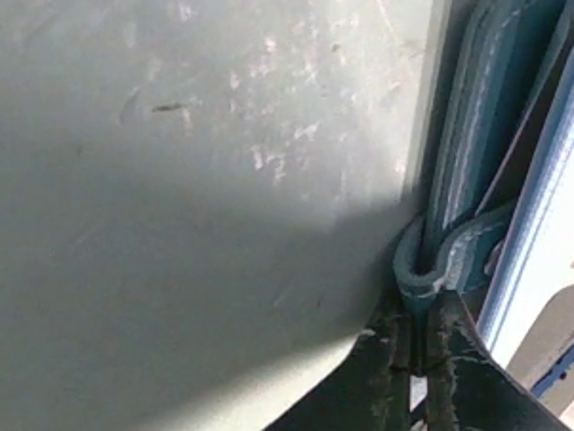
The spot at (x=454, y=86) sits 0.12 m from the camera.
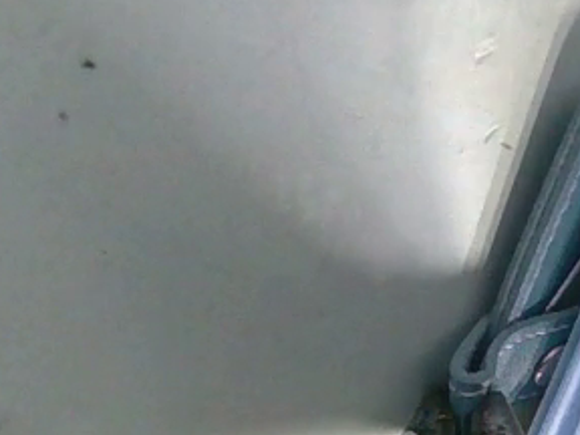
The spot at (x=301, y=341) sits 0.11 m from the camera.
